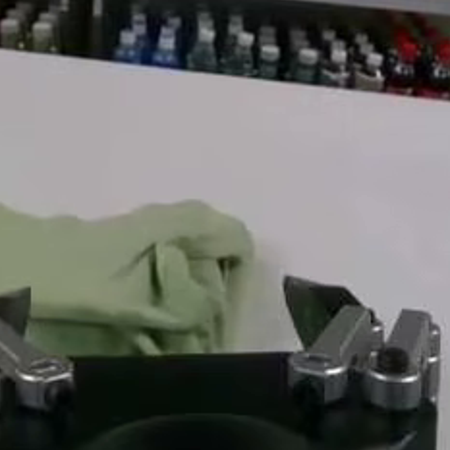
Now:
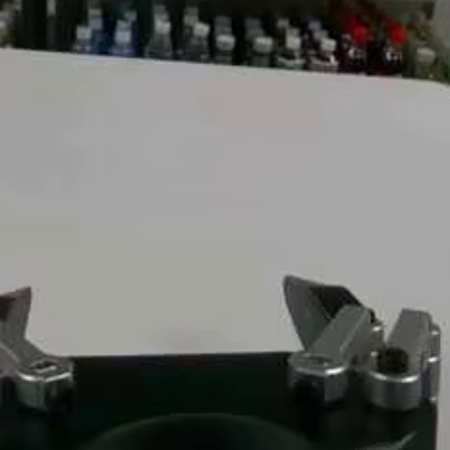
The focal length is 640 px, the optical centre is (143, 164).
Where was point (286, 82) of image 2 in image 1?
[328, 97]
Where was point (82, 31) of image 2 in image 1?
[125, 36]
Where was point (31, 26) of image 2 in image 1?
[76, 29]
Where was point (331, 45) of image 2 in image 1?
[377, 59]
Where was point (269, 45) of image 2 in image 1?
[314, 57]
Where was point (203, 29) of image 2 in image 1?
[248, 39]
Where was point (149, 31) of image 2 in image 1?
[193, 39]
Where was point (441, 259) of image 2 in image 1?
out of view
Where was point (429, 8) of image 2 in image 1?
out of view
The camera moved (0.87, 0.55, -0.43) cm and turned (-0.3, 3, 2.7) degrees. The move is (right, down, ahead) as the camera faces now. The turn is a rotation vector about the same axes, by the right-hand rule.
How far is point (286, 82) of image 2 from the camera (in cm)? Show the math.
Same point in image 1: (328, 97)
Lens distortion: small
Without the rotation = (328, 97) rotated by (0.3, -3, -2.7) degrees = (289, 87)
Parallax in y = 87 - 82 = 5 px, too small to triangulate
Depth ≈ 58.8 cm
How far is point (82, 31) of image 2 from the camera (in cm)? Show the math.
Same point in image 1: (125, 36)
Lens distortion: small
Without the rotation = (125, 36) rotated by (0.3, -3, -2.7) degrees = (85, 34)
Parallax in x = 85 - 82 = 3 px, too small to triangulate
Depth ≈ 133.5 cm
